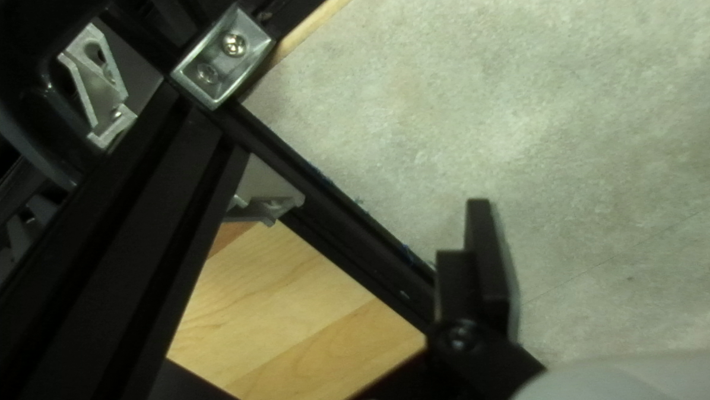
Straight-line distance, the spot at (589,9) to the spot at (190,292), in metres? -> 0.163 metres.
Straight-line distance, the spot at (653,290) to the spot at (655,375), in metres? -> 0.252 metres.
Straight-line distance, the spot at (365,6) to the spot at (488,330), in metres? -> 0.152 metres.
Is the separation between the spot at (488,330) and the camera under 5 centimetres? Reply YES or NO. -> NO.
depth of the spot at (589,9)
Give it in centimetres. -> 21.9 centimetres.
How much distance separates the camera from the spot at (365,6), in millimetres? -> 226 millimetres.
